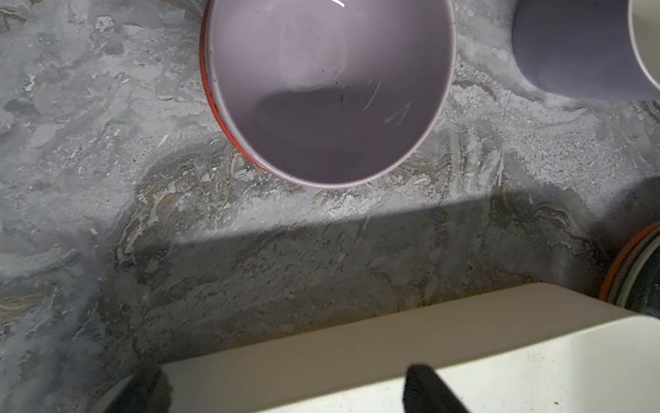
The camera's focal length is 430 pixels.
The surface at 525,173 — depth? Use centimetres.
33.0 centimetres.
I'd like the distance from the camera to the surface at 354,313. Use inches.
11.9 inches.
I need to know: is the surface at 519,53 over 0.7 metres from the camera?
No.
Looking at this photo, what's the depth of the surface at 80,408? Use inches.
9.9 inches.
